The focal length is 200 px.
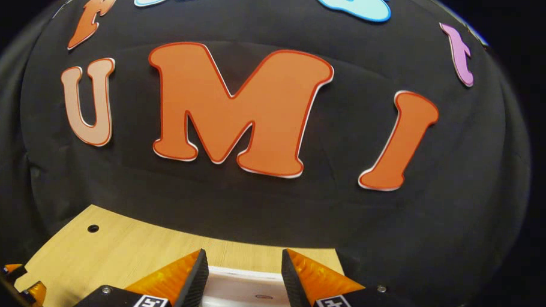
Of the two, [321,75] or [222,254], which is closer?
[321,75]

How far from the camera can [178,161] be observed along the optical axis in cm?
41.6

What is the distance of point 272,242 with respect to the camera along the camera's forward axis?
0.581 meters

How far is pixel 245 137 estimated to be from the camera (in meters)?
0.382

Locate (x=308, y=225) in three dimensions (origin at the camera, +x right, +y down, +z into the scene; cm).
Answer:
(11.3, 23.9, 53.1)

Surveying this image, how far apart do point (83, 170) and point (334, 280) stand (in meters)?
0.813

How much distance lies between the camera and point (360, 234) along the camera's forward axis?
1.846 ft

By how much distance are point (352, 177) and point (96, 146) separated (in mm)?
716

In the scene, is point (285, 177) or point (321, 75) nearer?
point (321, 75)

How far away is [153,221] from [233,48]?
673 mm

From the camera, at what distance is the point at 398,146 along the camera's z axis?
395mm

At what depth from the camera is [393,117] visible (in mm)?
362

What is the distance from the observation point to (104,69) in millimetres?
280

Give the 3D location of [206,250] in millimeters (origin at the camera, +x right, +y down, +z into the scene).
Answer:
(-217, 370, 545)

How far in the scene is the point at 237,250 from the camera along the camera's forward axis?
1.906 ft

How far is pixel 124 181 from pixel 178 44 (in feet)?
1.559

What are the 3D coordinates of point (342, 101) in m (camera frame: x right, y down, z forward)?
(0.139, -0.117, 0.351)

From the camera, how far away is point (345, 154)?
41.0cm

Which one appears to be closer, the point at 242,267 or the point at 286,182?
the point at 286,182

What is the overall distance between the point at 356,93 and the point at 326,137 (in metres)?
0.123

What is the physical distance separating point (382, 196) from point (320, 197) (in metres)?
0.194

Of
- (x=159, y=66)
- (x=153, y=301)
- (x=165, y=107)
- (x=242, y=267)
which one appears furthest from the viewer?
(x=242, y=267)

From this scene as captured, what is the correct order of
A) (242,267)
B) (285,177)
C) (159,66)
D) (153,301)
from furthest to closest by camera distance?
(242,267) > (285,177) > (159,66) > (153,301)
